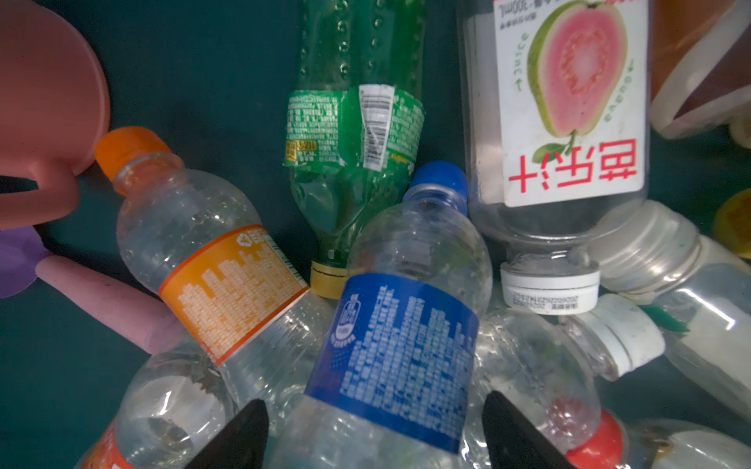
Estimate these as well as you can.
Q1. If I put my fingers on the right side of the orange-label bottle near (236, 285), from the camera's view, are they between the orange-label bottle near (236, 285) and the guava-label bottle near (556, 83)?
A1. yes

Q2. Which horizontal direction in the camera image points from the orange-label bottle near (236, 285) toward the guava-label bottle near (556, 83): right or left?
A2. right

